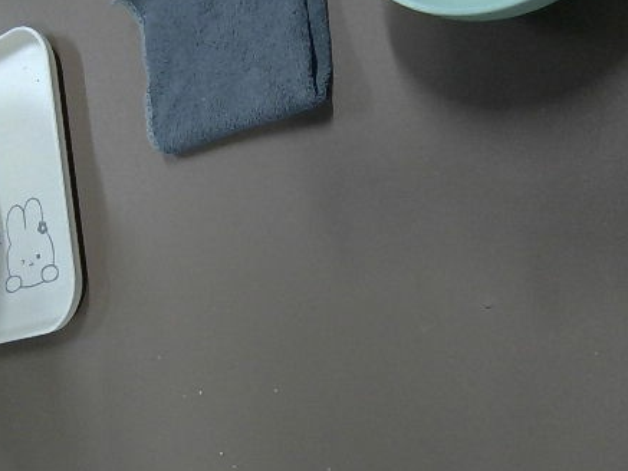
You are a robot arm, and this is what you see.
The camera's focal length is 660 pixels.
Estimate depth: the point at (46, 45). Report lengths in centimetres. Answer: Close to 46.7 centimetres.
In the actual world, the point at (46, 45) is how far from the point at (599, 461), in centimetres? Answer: Looks like 42.8 centimetres.
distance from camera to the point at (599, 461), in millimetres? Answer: Close to 282 millimetres.
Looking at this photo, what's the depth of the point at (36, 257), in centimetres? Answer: It's roughly 47.5 centimetres from the lens.
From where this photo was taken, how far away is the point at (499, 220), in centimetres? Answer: It's about 30.7 centimetres away.
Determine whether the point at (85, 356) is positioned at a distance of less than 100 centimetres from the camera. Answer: yes
